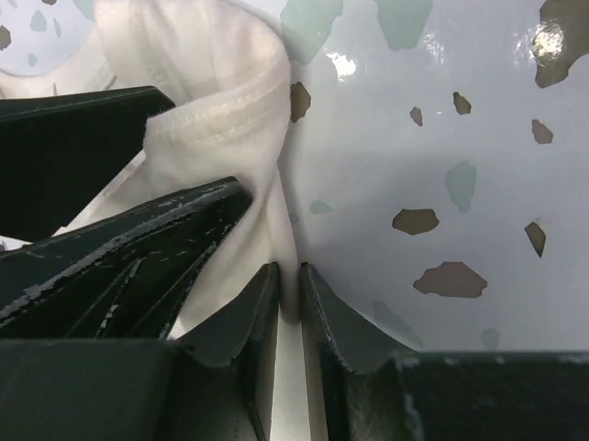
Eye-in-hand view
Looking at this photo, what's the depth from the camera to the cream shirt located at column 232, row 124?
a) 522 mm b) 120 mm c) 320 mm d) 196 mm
b) 120 mm

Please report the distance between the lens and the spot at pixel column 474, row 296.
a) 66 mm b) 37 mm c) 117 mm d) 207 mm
c) 117 mm

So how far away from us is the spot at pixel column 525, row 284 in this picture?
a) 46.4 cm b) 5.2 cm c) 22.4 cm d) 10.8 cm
d) 10.8 cm

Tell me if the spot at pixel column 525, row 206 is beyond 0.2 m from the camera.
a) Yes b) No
b) No

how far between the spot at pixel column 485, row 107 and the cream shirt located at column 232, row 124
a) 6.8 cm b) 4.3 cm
a) 6.8 cm

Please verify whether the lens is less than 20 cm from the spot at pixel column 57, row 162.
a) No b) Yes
b) Yes

